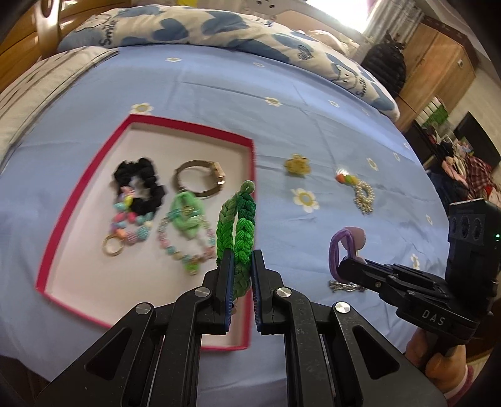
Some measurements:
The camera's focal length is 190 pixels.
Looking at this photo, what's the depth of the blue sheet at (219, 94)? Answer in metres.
About 0.393 m from the camera.
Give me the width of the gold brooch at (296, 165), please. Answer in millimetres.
Roughly 43 mm.
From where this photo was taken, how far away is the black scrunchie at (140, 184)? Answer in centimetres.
The camera is 21.6 cm from the black scrunchie at (140, 184).
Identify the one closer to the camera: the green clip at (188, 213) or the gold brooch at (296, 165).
The green clip sits closer.
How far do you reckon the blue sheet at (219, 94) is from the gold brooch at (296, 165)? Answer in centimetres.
roughly 25.3 cm
